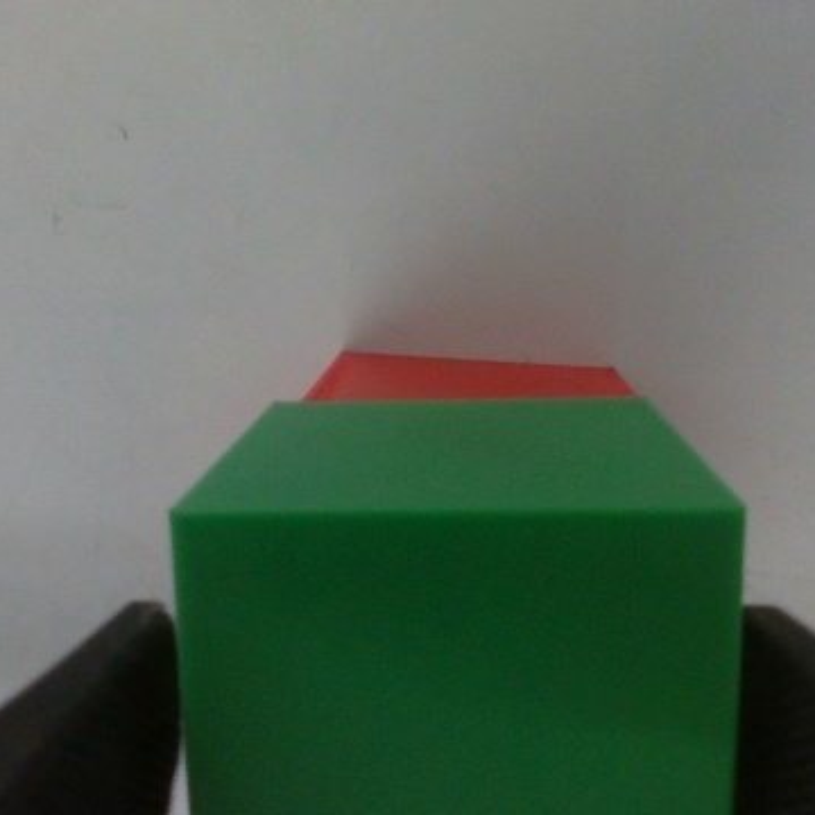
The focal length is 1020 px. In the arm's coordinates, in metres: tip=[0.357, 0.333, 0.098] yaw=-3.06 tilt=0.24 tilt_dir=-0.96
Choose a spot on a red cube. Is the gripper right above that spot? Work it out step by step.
Red cube: at (469, 379)
Going straight down, the gripper lands at: (446, 679)
Error right in the image ≈ -0.002 m
Error up in the image ≈ 0.027 m
Image right, in the arm's axes = (cos(yaw), sin(yaw)) = (cos(-3.06), sin(-3.06)) = (-0.997, -0.082)
Image up, in the arm's axes = (-sin(yaw), cos(yaw)) = (0.082, -0.997)
Move = error right * image right + error up * image up = -0.002 * (-0.997, -0.082) + 0.027 * (0.082, -0.997) = (0.004, -0.027) m
Goal = tip + move = (0.357, 0.333) + (0.004, -0.027) = (0.361, 0.306) m
Length of the move = sqrt(0.004^2 + (-0.027)^2) = 0.027 m
Lined up (within 0.02 m)? 0.027 >= 0.02, so no
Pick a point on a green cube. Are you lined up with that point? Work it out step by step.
Green cube: at (458, 623)
Going straight down, the gripper lands at: (446, 679)
Error right in the image ≈ 0.002 m
Error up in the image ≈ 0.014 m
Image right, in the arm's axes = (cos(yaw), sin(yaw)) = (cos(-3.06), sin(-3.06)) = (-0.997, -0.082)
Image up, in the arm's axes = (-sin(yaw), cos(yaw)) = (0.082, -0.997)
Move = error right * image right + error up * image up = 0.002 * (-0.997, -0.082) + 0.014 * (0.082, -0.997) = (-0.001, -0.014) m
Goal = tip + move = (0.357, 0.333) + (-0.001, -0.014) = (0.356, 0.319) m
Length of the move = sqrt((-0.001)^2 + (-0.014)^2) = 0.014 m
Lined up (within 0.02 m)? 0.014 < 0.02, so yes
